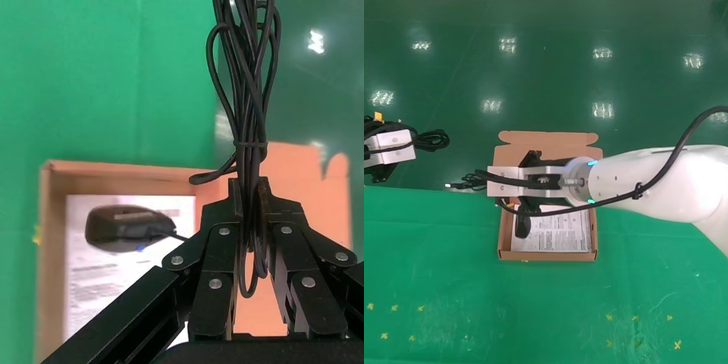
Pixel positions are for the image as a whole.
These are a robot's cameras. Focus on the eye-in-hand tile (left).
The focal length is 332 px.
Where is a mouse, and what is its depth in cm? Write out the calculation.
Pixel: (128, 226)
Edges: (85, 228), (175, 228)
Span in the image = 175 − 85 = 90 px
Physical span ≈ 9.6 cm
Distance from the camera = focal length × physical span / span in the image = 332 × 9.6 / 90 = 35.4 cm
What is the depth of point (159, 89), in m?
0.40
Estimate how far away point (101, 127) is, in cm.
35.0
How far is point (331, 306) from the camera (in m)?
0.08
